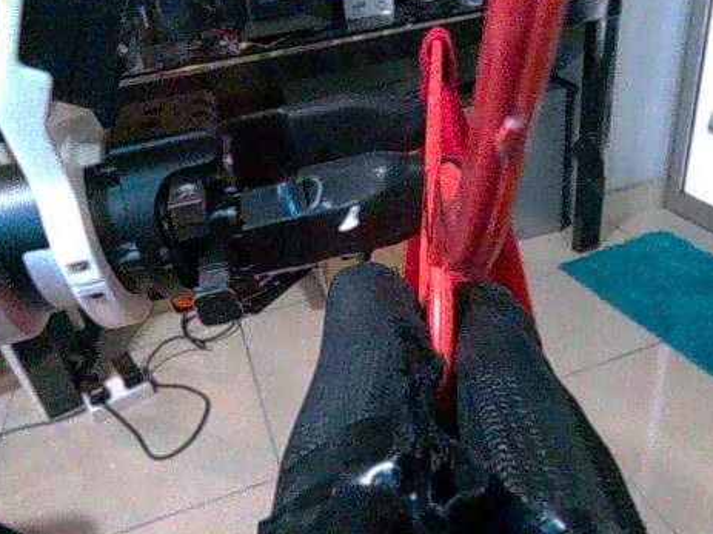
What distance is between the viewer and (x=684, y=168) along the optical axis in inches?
57.94

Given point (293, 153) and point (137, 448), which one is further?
point (137, 448)

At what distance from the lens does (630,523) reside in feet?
0.202

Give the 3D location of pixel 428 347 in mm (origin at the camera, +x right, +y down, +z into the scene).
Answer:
(8, 9, 72)

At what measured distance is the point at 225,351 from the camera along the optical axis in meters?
1.344

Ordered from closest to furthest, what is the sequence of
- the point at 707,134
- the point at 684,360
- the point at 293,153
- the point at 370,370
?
the point at 370,370 < the point at 293,153 < the point at 684,360 < the point at 707,134

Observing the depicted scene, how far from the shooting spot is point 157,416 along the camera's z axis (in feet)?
3.983

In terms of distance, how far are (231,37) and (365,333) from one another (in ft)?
4.040

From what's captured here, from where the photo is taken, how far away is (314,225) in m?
0.168

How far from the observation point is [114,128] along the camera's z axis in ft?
0.593

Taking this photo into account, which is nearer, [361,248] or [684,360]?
[361,248]

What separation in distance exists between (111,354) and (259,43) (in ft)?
2.490

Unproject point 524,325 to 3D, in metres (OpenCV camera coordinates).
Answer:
(0.021, 0.007, 0.078)

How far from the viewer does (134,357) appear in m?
1.376

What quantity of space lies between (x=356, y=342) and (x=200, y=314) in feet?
0.383

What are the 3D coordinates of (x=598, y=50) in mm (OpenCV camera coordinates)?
(496, -446, 1237)

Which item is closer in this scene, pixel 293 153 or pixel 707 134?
pixel 293 153

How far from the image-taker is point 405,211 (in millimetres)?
166

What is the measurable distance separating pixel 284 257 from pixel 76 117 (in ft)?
0.224

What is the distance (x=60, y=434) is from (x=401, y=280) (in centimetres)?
131.4

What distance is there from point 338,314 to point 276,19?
44.07 inches

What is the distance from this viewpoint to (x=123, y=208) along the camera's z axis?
16.8 cm

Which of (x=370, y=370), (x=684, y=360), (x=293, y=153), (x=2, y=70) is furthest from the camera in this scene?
(x=684, y=360)
